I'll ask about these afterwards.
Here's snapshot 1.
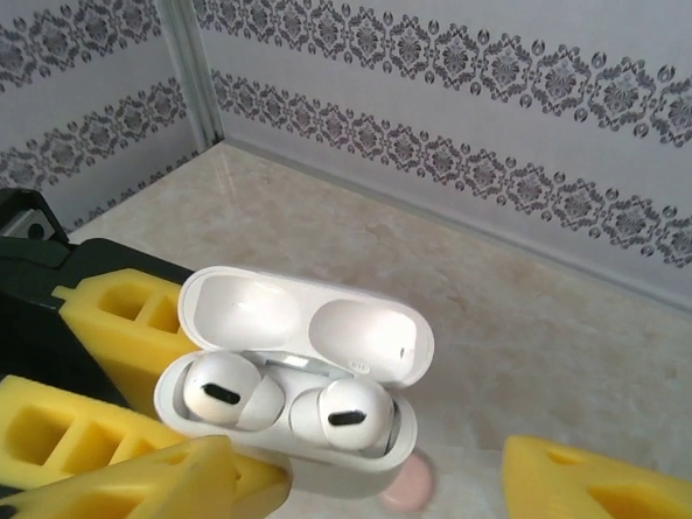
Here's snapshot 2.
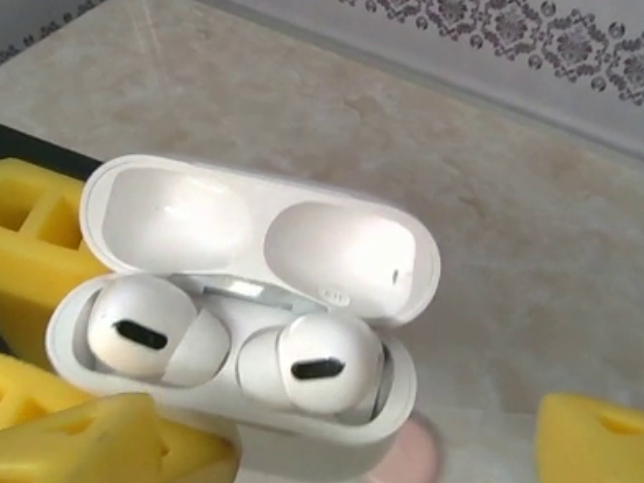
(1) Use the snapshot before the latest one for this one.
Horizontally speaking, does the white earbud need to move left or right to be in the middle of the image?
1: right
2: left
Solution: 1
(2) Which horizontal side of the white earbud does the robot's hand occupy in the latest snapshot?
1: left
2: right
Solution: 2
